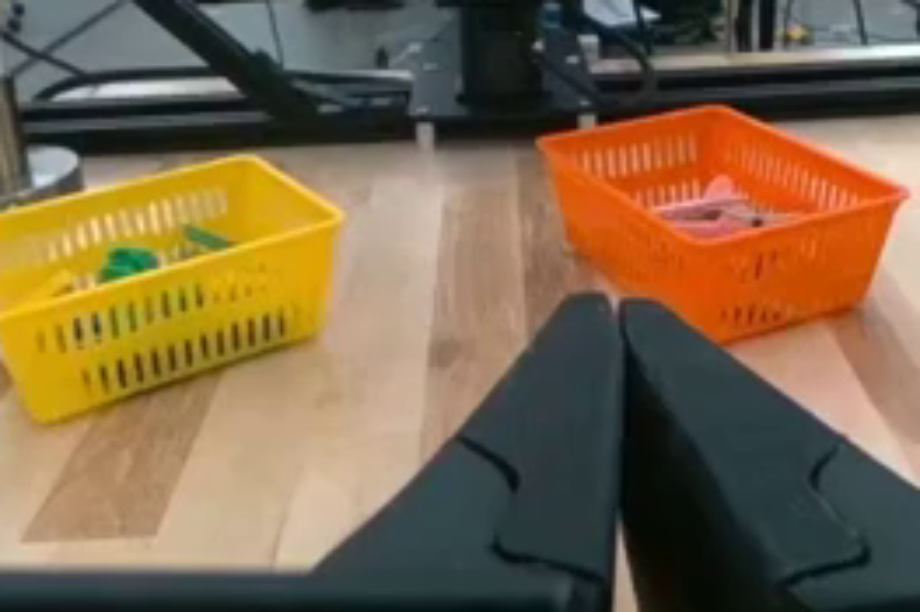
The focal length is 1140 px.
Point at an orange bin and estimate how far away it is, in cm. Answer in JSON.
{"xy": [753, 281], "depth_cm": 47.8}
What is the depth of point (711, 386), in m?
0.083
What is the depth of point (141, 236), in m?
0.549
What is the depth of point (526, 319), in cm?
51.9
